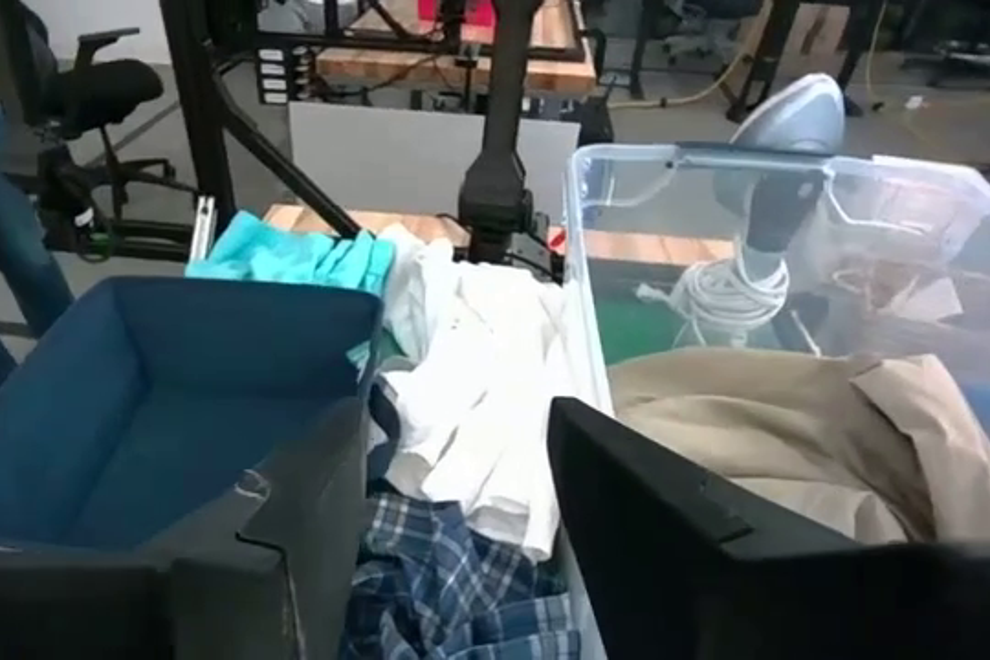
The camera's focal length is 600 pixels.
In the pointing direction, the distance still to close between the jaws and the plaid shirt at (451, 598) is 192 mm.
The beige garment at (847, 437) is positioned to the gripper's right.
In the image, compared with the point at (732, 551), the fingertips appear higher.
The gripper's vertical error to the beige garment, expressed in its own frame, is 165 mm down.
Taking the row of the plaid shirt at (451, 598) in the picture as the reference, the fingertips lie above it.
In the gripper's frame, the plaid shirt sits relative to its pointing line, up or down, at 232 mm down.
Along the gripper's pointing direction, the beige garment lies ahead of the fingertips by 271 mm.
